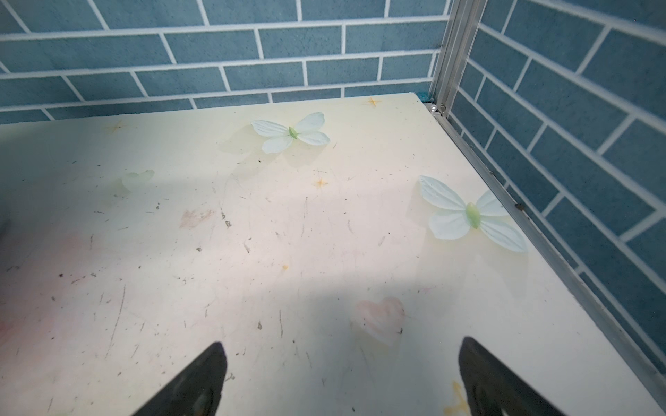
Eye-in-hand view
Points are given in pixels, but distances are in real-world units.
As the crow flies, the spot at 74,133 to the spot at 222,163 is 9.2 inches.
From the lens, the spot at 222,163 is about 11.3 inches away.
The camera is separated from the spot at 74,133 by 12.8 inches.
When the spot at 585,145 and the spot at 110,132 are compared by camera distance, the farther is the spot at 110,132.
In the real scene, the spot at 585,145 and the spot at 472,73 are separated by 8.0 inches, point to point.
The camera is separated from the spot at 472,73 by 14.5 inches.
